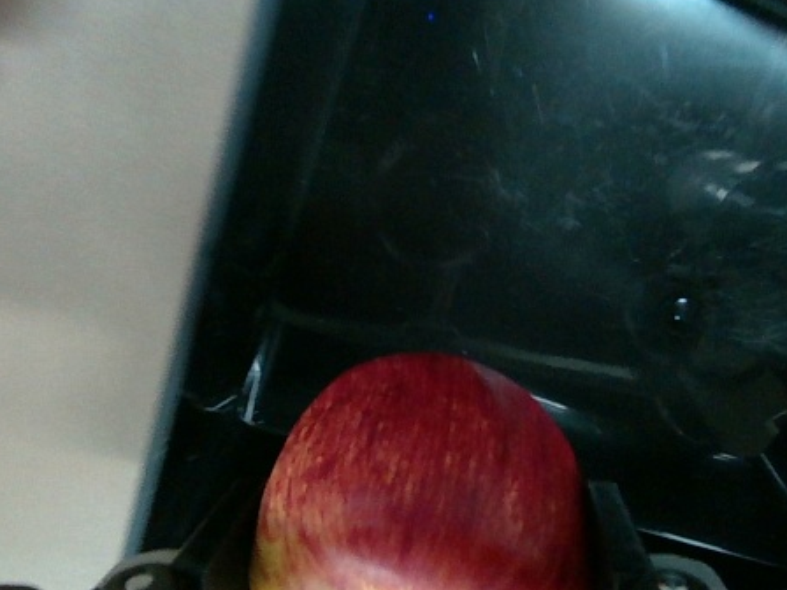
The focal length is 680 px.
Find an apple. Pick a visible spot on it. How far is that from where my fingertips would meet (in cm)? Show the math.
Where the fingertips would meet: at (424, 530), depth ~ 16.4 cm
Apple: at (420, 559), depth ~ 11.6 cm
Forward = object depth - fingertip depth = 11.6 - 16.4 = -4.8 cm
Right of the fingertips ~ 0.2 cm
Down from the fingertips ~ -1.3 cm
Distance = sqrt(forward**2 + right**2 + down**2) = sqrt((-4.8)**2 + 0.2**2 + (-1.3)**2) = 5.0 cm
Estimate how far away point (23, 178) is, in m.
0.23
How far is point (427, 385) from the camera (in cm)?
13.6
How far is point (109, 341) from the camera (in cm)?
26.3
